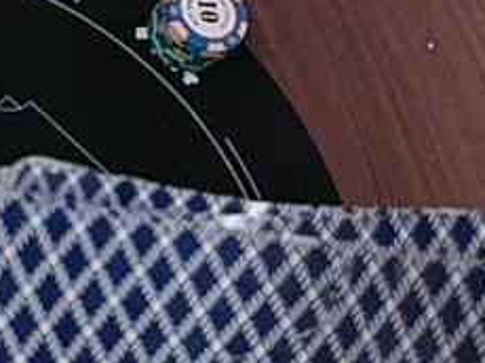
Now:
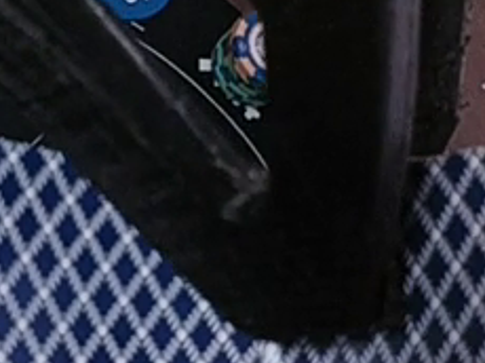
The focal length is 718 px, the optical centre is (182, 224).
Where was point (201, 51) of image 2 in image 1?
[137, 20]
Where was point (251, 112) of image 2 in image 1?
[190, 78]
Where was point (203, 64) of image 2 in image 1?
[139, 32]
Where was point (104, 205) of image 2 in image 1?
moved
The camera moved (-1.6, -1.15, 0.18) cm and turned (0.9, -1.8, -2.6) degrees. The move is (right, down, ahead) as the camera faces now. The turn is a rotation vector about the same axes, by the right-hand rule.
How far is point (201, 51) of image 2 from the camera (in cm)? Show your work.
In image 1: (137, 20)
Lens distortion: too large to triangulate
Estimated depth ≈ 34.5 cm
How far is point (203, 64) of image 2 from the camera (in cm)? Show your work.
In image 1: (139, 32)
Lens distortion: small
With the camera's turn undone = (139, 32) rotated by (-0.9, 1.8, 2.6) degrees = (170, 43)
Parallax in x = 170 − 203 = -33 px
Pixels from centre = 170 − 182 = -12 px
Depth = (focal length × move right − pixels from centre × move ahead) / parallax = (718 × (-1.6) − (-12) × 0.18) / (-33) = (-1148.8 − (-2.16)) / (-33) = -1146.64 / (-33) = 34.7 cm
